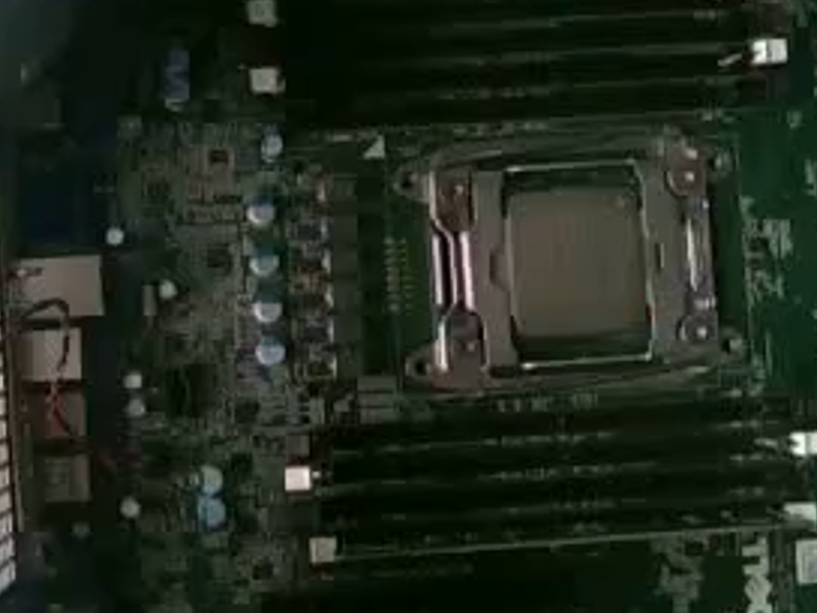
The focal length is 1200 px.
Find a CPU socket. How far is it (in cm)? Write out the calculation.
Location: (569, 247)
Edges: (433, 270), (712, 252)
Span in pixels = sqrt((712 - 433)**2 + (270 - 252)**2) = 280 px
Real span ~ 8.4 cm
Distance from the camera = focal length * real span / span in pixels = 1200 * 8.4 / 280 = 36.0 cm
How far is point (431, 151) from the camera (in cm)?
35.9
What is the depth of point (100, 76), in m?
0.359
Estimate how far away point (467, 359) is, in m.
0.355
